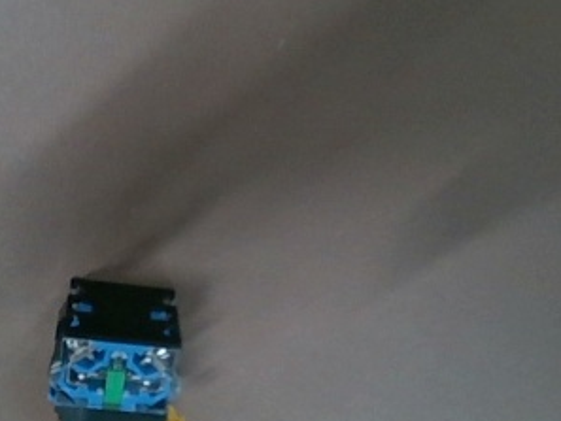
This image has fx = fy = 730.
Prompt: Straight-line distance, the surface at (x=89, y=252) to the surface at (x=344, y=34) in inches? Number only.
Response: 3.8

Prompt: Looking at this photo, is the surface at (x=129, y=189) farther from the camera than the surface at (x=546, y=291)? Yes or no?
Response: no

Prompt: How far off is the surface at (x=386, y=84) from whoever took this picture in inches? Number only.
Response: 8.0

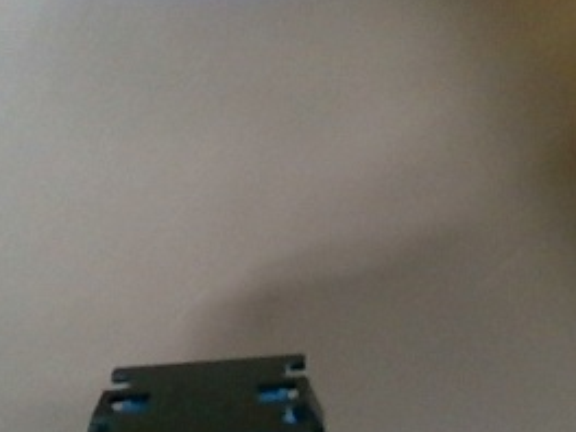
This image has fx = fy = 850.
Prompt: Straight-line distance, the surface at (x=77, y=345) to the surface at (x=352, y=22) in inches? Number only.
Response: 3.5

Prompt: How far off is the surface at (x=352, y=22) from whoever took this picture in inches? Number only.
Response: 6.6

